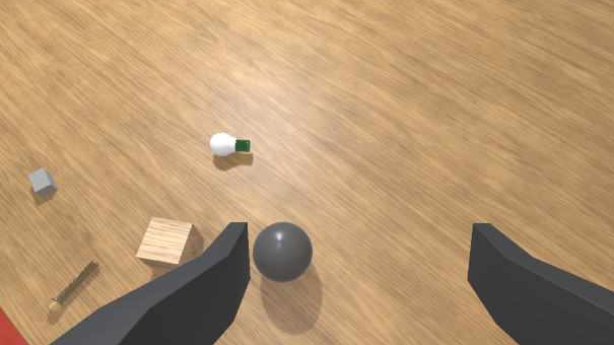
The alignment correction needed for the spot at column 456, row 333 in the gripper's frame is 13 cm right and 21 cm down.
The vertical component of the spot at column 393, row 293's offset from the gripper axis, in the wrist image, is 18 cm down.
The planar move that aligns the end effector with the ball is 6 cm left and 12 cm down.
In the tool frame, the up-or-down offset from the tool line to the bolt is 17 cm down.
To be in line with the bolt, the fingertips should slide 30 cm left.
